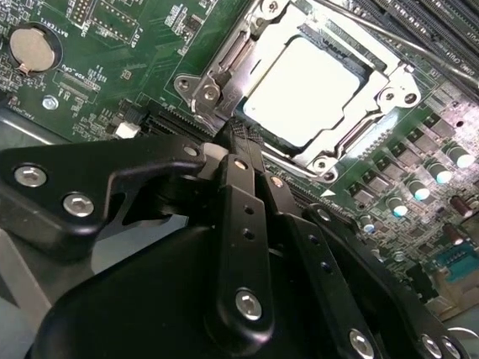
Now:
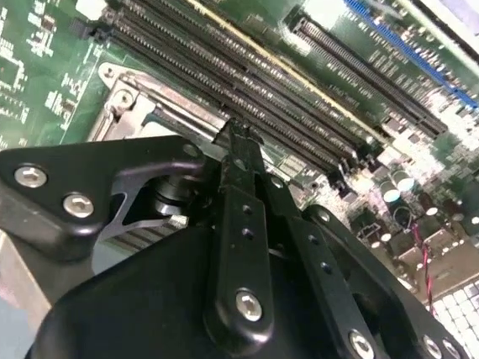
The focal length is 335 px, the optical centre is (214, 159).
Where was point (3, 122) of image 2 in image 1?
[108, 48]
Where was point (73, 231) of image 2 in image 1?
on the gripper
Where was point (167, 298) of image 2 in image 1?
on the gripper
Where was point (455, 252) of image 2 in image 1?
out of view
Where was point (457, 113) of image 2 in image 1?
out of view
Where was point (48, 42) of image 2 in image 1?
out of view
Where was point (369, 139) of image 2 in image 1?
out of view
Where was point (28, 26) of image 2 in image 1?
out of view
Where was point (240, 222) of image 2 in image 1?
on the gripper
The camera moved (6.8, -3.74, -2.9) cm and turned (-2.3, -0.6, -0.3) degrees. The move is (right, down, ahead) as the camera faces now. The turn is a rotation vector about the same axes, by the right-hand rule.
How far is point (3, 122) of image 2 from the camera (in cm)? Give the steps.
Same point in image 1: (108, 48)
Lens distortion: small
With the camera's turn undone = (108, 48) rotated by (2.3, 0.6, 0.3) degrees = (111, 33)
Disparity in x = 111 - 3 = 108 px
Pixels from centre = 111 - 214 = -103 px
Depth = (focal length * move right - pixels from centre * move ahead) / disparity = (335 * 6.8 - (-103) * (-2.9)) / 108 = (2278 - 298.7) / 108 = 1979.3 / 108 = 18.3 cm
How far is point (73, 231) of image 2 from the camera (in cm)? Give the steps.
Same point in image 1: it moves with the camera, so can't triangulate
Depth ≈ 6.5 cm
